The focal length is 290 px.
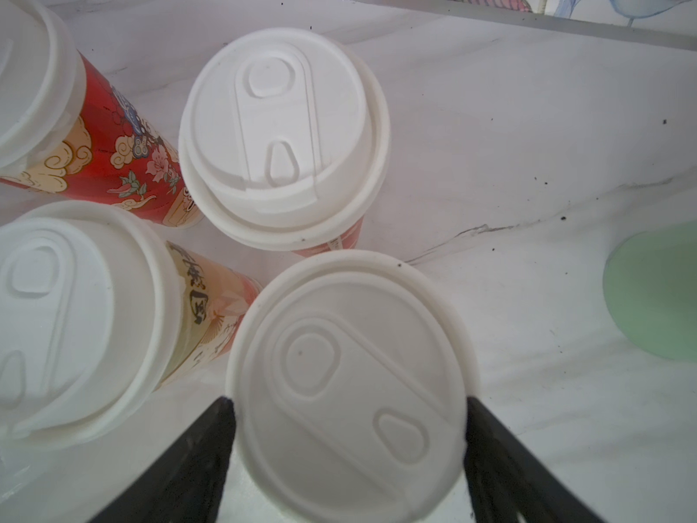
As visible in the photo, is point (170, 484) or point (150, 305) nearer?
point (170, 484)

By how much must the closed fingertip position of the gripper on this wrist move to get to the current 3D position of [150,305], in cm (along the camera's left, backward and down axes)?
(7.3, -1.2, -3.2)

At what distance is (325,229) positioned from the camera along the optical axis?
0.359 feet

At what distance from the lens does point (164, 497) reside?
6.3cm

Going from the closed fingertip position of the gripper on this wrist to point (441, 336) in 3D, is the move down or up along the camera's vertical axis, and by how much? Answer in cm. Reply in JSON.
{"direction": "up", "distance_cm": 2.6}

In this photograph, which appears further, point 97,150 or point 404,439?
point 97,150

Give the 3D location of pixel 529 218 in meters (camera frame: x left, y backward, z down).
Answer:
(-0.170, -0.276, -0.039)

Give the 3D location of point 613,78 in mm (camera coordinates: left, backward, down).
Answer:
(-266, -291, -172)

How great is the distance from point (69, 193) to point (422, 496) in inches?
9.24

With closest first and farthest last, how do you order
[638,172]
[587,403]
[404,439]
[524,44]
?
[404,439] < [587,403] < [638,172] < [524,44]

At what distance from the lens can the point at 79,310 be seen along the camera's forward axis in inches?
3.96

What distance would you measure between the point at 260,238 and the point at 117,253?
0.052 metres

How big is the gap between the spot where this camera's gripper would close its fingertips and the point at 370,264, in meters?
0.047

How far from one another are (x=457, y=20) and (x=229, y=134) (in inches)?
12.90

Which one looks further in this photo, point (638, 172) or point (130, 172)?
point (638, 172)

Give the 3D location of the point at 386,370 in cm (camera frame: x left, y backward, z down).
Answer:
(-1.1, -8.9, 3.0)

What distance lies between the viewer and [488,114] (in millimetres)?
293

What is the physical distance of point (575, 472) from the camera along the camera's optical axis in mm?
247

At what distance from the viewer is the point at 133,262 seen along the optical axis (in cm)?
10.9

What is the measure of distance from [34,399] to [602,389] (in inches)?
14.21

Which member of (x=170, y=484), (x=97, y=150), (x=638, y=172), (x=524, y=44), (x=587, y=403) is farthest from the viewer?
(x=524, y=44)

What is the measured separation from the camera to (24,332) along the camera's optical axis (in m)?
0.101

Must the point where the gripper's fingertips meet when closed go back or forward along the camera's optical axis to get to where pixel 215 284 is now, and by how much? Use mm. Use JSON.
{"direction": "forward", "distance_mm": 69}

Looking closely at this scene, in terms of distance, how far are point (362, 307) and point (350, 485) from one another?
47mm

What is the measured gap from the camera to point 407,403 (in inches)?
3.43

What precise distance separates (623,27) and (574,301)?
29.6 cm

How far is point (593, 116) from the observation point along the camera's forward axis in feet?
0.940
